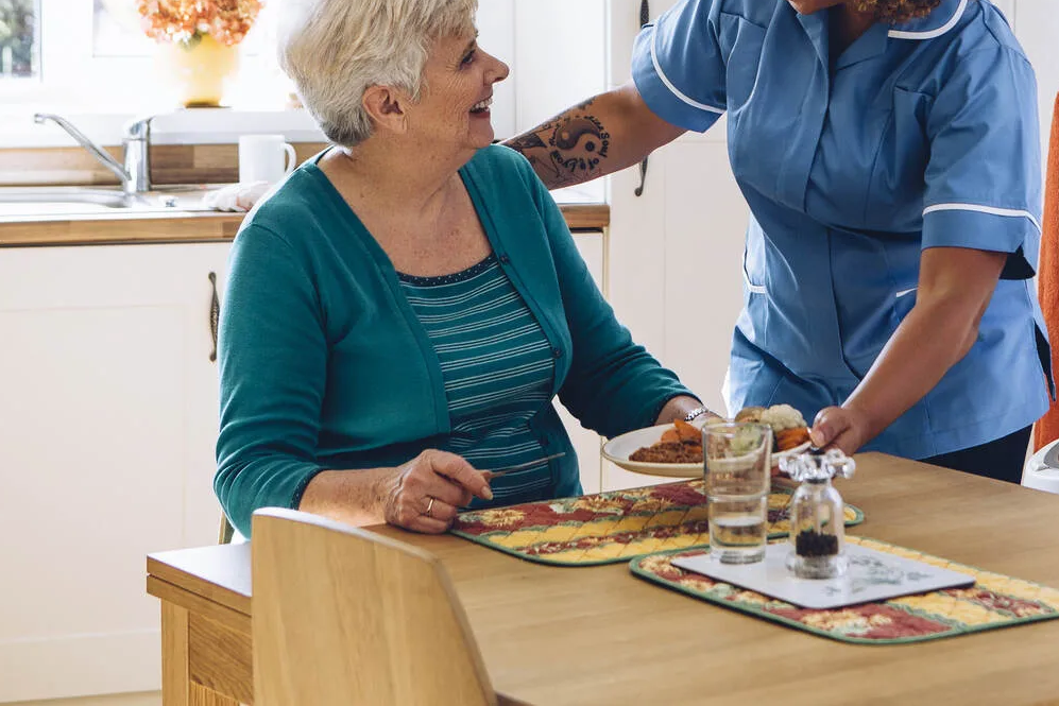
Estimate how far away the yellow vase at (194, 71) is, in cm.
587.6
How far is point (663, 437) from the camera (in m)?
4.19
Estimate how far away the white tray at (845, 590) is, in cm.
359.2
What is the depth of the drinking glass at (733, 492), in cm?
371.7
